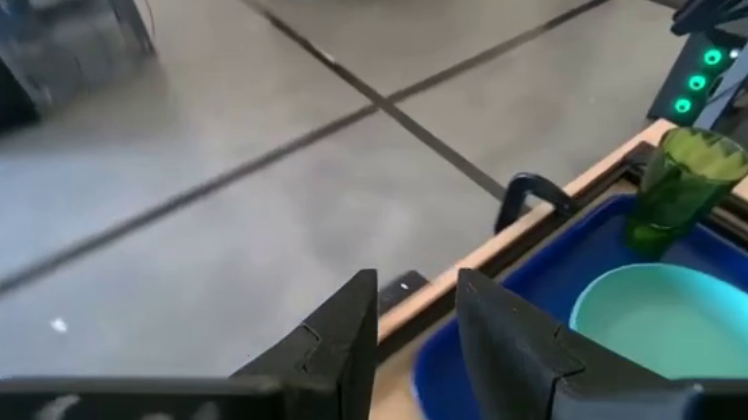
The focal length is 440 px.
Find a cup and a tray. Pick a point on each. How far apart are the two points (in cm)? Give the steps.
Cup: at (698, 165), depth ≈ 52.5 cm
Tray: at (723, 250), depth ≈ 56.8 cm
Offset across the image ≈ 12.5 cm
Depth offset = 56.8 − 52.5 = 4.3 cm
Distance = √(offset across the image² + depth offset²) = √(12.5² + 4.3²) = 13.2 cm
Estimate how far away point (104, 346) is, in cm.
142.6
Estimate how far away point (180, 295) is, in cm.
154.6
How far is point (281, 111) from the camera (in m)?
2.239
